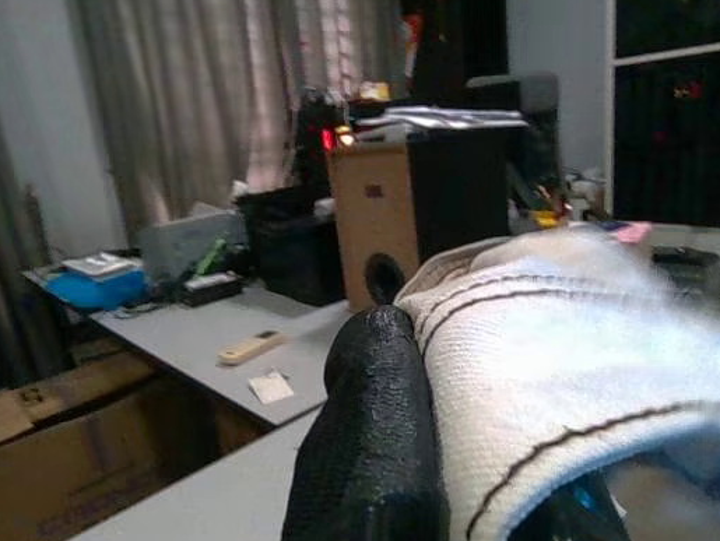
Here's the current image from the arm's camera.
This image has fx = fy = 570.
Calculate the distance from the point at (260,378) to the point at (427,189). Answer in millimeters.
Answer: ~423 millimeters
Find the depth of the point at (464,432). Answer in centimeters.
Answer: ~6 centimeters
